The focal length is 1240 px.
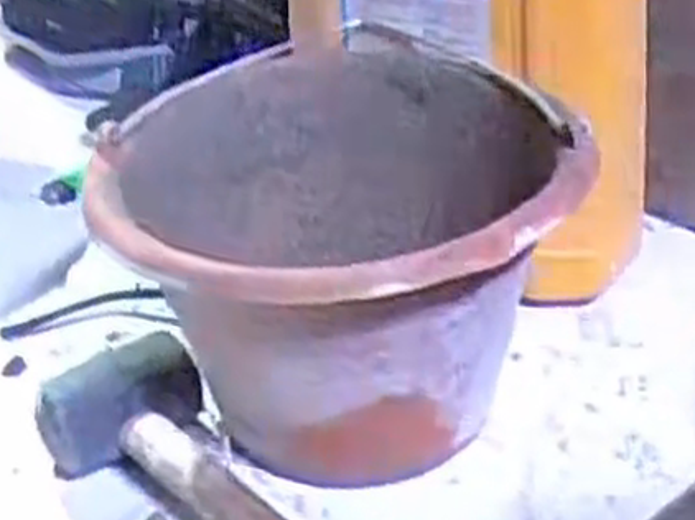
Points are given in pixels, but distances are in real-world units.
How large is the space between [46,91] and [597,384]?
2.204ft

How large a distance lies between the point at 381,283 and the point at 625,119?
36.6 centimetres

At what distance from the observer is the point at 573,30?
756 mm

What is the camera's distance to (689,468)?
0.665 m

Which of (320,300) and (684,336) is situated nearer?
(320,300)

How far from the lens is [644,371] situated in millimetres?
736

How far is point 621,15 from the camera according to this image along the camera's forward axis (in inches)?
30.04

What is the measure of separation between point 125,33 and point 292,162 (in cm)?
51.9

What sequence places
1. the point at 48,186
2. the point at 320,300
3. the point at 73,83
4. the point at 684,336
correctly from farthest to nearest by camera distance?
the point at 73,83
the point at 48,186
the point at 684,336
the point at 320,300

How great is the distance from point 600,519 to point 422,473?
96mm

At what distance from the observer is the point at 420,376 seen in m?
0.615

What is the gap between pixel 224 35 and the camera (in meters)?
1.192

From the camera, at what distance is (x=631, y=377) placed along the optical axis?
2.393 feet

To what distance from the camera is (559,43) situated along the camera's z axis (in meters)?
0.765

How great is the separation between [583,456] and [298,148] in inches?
9.67

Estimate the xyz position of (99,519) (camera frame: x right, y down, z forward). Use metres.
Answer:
(-0.127, 0.132, 0.649)

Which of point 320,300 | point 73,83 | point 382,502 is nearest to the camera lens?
point 320,300

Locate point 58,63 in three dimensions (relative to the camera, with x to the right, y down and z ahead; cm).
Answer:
(-26.6, -18.1, 113.7)

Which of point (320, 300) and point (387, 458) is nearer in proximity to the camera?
point (320, 300)

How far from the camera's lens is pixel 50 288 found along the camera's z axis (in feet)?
2.742

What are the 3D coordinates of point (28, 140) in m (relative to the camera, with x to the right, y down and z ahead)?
(-0.313, -0.117, 1.220)

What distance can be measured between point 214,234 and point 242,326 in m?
0.162

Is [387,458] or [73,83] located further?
[73,83]
